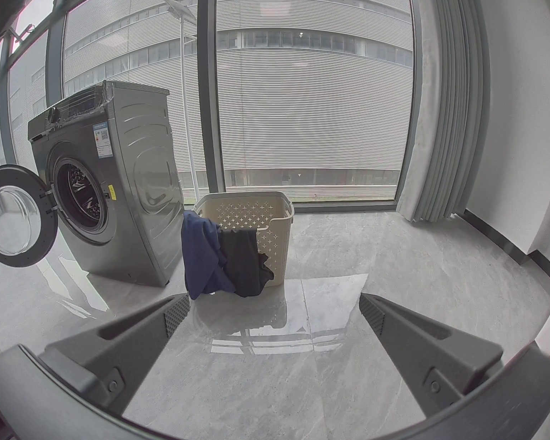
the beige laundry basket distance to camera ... 855mm
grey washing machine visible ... 1
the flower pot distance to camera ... not in this picture
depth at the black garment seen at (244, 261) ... 627mm
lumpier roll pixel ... no lumpier roll in view
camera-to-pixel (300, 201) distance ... 1425mm
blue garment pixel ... (201, 257)
